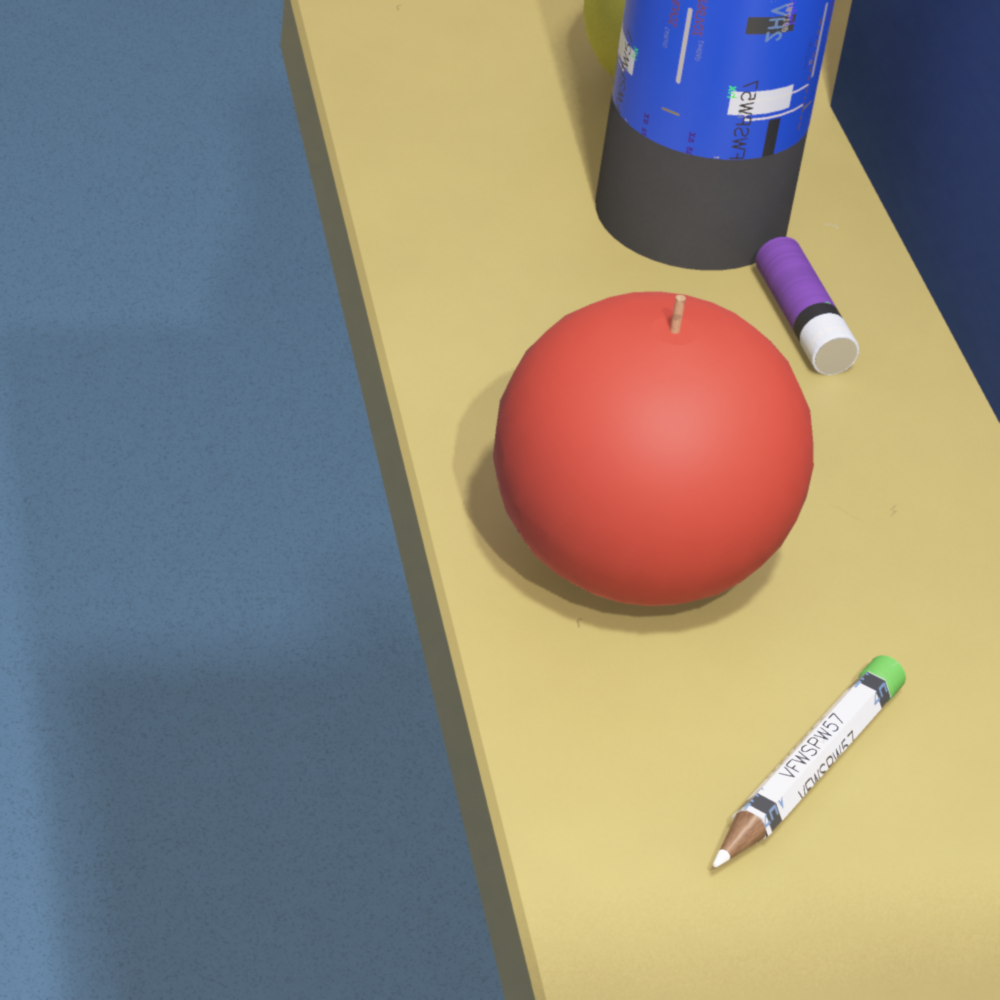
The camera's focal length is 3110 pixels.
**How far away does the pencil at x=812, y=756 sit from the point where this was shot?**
about 76.1 cm

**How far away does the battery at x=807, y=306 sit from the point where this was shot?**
about 90.2 cm

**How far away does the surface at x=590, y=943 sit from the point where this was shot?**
about 71.9 cm

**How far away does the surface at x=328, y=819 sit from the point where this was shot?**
about 194.4 cm

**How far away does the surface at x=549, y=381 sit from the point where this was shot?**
about 77.6 cm

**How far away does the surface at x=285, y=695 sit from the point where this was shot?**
about 202.6 cm

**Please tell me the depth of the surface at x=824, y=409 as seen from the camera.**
about 88.6 cm

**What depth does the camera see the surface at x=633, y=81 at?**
about 90.8 cm

